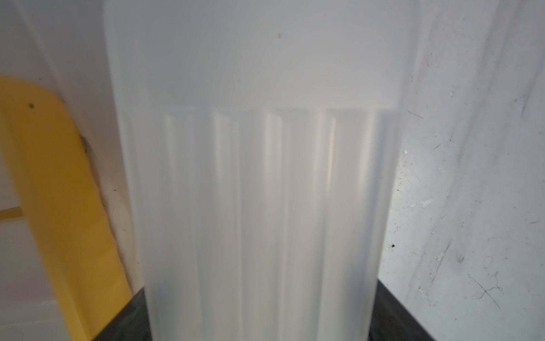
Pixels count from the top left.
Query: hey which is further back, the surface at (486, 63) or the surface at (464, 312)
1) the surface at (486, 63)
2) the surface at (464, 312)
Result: 2)
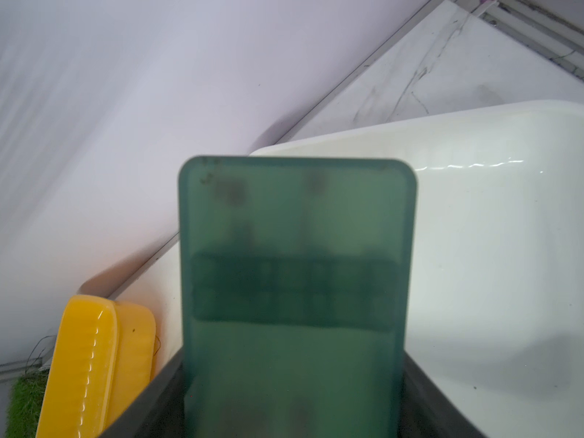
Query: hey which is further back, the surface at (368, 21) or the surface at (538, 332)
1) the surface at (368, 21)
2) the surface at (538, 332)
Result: 1)
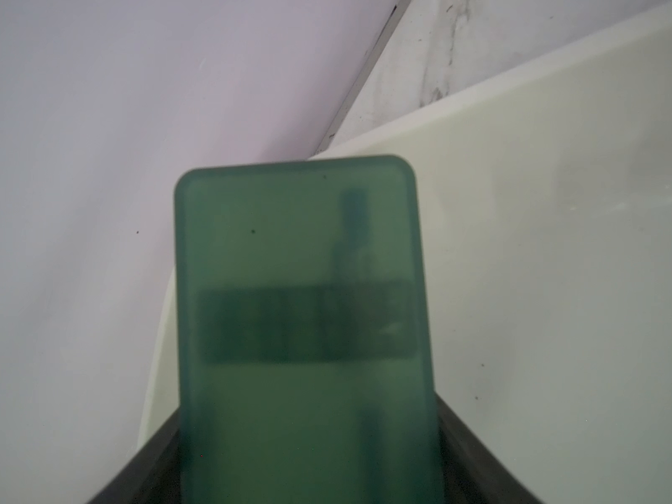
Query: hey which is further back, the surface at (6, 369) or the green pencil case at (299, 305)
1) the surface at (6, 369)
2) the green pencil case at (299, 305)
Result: 1)
